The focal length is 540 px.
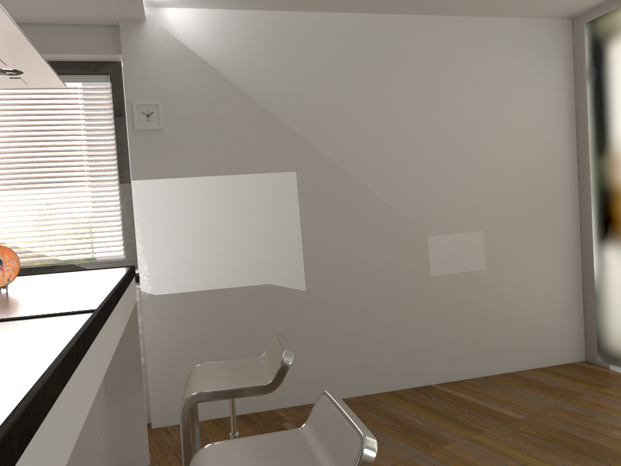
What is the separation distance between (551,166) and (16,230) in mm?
3971

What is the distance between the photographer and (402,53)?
3924mm

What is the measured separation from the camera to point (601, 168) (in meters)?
4.07

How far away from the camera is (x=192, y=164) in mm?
3577

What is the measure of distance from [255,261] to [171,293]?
596mm

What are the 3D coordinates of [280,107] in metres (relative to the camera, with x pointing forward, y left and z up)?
(3.71, 0.21, 0.86)

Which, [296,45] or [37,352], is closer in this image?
[37,352]

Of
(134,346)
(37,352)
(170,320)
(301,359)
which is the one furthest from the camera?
(301,359)

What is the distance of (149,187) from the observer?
3514 mm

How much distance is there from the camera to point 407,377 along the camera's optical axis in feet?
13.2

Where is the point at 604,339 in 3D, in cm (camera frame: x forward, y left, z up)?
(416, -227, -82)

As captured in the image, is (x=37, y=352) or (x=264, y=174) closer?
(x=37, y=352)

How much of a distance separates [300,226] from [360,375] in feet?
3.86

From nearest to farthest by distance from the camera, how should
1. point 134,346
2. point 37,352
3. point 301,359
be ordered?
point 37,352 < point 134,346 < point 301,359

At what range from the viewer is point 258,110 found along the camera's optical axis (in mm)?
3676

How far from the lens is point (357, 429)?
1298 millimetres

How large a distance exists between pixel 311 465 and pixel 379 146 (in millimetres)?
2853

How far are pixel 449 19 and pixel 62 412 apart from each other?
12.7 ft

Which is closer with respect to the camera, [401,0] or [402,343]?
[401,0]

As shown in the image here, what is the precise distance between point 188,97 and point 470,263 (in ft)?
7.83

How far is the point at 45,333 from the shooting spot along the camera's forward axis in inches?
51.6

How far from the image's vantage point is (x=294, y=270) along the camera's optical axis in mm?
3772

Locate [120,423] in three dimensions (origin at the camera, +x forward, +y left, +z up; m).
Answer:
(3.00, 1.06, -1.06)
